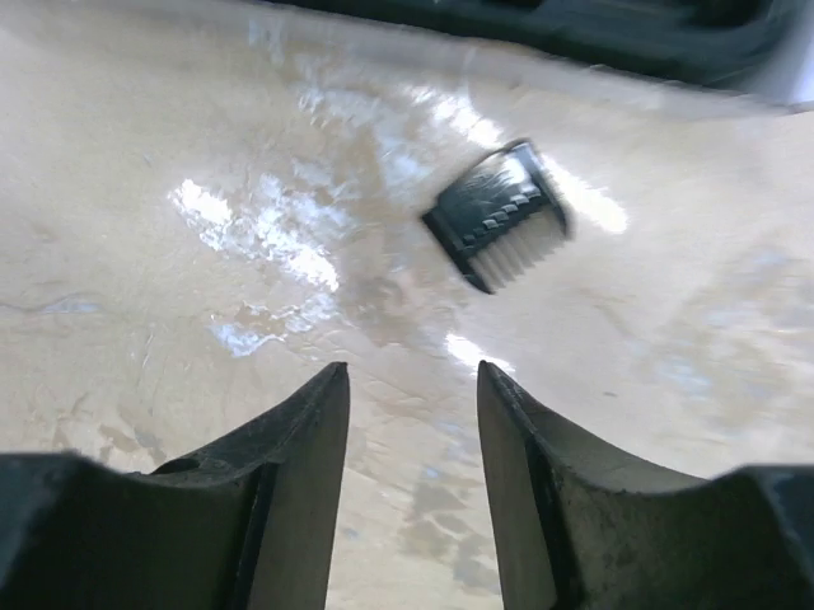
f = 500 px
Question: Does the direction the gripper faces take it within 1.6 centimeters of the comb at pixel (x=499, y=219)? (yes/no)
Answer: No.

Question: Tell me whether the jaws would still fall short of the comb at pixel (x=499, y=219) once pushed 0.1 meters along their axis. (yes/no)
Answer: No.

